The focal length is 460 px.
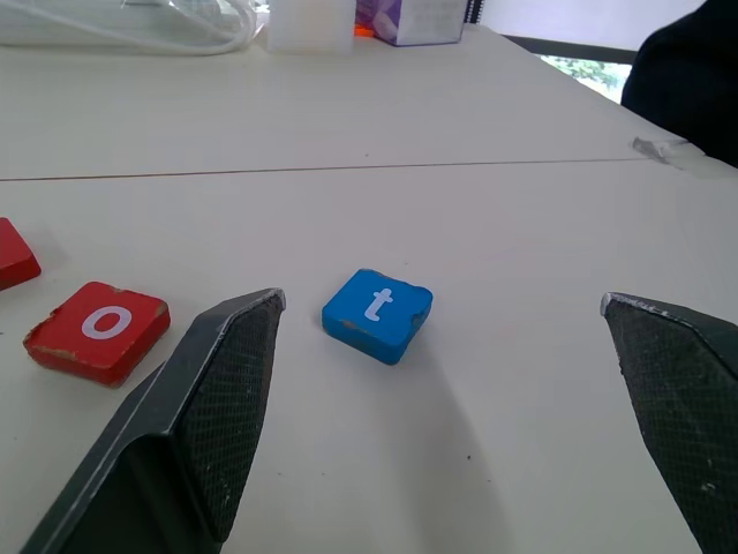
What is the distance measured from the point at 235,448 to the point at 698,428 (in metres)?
0.07

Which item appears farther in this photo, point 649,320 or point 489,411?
point 489,411

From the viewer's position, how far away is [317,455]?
0.13 m

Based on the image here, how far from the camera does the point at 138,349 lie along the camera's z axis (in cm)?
14.5

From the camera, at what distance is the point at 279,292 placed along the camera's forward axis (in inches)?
4.01

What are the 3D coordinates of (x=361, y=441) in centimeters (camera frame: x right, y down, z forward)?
(0.0, 4.9, 13.5)

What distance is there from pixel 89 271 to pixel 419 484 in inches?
5.79

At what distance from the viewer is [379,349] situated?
0.514 feet

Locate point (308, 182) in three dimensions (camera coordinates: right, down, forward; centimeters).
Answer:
(-3.0, -5.0, 24.8)

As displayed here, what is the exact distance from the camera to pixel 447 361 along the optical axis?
16.5cm

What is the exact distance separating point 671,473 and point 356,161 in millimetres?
233

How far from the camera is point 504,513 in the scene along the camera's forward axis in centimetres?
12.4

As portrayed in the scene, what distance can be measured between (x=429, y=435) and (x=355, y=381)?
0.03 m

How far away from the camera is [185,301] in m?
0.17

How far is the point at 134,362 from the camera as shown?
14.5 centimetres

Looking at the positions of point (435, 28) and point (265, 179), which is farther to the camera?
point (435, 28)

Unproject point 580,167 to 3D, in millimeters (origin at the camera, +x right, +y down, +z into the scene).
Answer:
(150, -75, 313)

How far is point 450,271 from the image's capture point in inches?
7.98

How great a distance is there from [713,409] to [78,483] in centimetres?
8.7

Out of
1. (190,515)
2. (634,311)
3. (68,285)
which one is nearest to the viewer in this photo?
(190,515)

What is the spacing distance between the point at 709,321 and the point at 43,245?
222mm

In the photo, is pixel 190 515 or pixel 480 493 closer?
pixel 190 515

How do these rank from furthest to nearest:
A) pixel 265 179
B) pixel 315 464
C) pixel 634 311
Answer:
pixel 265 179 > pixel 315 464 > pixel 634 311
